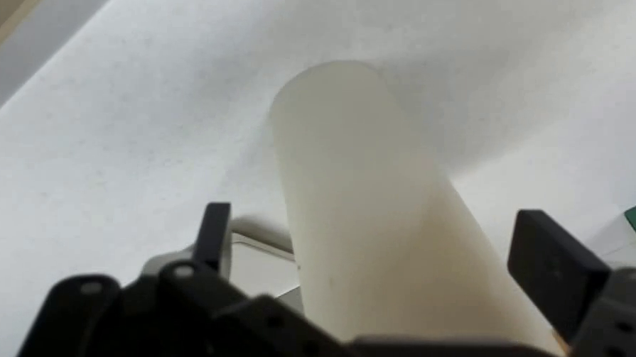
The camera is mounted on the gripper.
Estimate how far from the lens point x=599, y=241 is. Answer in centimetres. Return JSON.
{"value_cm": 56.7}
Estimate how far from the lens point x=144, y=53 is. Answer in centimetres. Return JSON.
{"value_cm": 20.3}
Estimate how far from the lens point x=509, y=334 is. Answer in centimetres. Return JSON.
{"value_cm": 16.4}
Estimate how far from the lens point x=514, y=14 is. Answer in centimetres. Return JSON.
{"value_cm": 24.6}
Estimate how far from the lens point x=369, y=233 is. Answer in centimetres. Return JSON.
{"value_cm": 18.8}
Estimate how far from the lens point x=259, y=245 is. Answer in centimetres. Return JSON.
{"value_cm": 33.2}
